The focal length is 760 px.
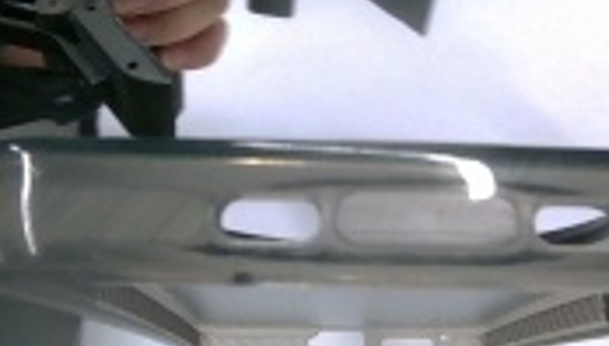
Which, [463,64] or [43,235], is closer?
[43,235]

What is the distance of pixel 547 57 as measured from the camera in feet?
1.40

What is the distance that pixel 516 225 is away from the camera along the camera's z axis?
6.1 cm

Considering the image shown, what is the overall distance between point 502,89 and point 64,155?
14.55 inches

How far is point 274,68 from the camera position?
46.5 centimetres

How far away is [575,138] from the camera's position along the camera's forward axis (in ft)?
1.19

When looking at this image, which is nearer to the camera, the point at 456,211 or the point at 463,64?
the point at 456,211

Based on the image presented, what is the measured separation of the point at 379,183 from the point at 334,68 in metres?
0.40

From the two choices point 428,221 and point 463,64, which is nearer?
point 428,221

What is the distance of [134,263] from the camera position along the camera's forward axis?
2.44 inches

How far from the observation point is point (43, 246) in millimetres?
61

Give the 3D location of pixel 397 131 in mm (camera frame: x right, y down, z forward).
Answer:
(48, -22, 390)

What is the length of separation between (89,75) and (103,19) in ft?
0.05

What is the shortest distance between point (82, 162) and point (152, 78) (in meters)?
0.12

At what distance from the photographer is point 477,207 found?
0.06 meters

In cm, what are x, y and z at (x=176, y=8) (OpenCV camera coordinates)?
(-4.6, -5.9, 27.0)

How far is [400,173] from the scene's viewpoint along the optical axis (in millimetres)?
61

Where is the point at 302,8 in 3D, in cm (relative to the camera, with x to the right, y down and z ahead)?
(-0.1, -11.4, 52.4)

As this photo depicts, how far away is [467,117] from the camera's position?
392 mm
